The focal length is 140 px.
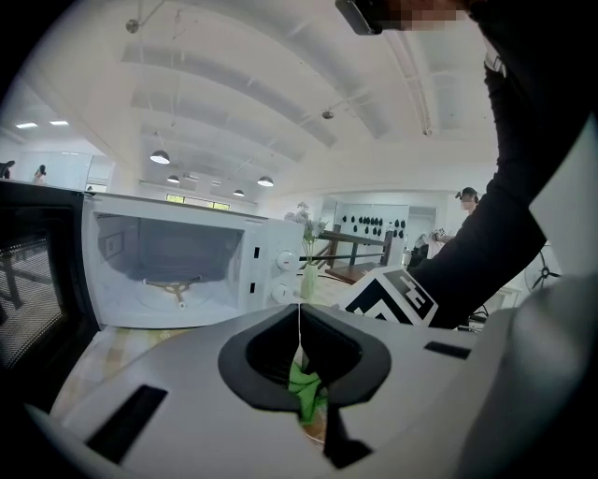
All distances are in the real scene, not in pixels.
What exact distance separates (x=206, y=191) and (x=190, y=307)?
6.408 meters

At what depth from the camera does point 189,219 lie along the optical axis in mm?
199

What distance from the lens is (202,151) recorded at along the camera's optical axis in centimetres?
371.9

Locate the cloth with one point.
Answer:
(306, 386)

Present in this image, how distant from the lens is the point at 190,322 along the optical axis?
0.715ft

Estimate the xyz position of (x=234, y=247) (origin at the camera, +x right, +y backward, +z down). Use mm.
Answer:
(-148, -313, 24)

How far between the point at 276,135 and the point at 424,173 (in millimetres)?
3689

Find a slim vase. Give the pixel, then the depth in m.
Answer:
(307, 276), 0.490 m

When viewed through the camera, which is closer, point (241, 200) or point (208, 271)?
point (208, 271)

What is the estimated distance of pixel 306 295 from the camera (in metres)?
0.489

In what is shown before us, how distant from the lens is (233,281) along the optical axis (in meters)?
0.308

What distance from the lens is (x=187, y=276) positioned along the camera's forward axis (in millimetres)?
358

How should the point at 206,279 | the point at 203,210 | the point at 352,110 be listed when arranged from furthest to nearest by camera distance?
the point at 352,110 → the point at 206,279 → the point at 203,210

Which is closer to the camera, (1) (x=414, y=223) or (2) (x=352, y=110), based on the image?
(2) (x=352, y=110)

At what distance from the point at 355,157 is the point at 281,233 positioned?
385.1 centimetres

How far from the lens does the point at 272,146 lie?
3.844m

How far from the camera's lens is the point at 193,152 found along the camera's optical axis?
3.685 m

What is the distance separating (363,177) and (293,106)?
2271mm

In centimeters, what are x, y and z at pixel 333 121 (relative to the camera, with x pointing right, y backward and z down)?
(80.7, -266.0, -264.9)
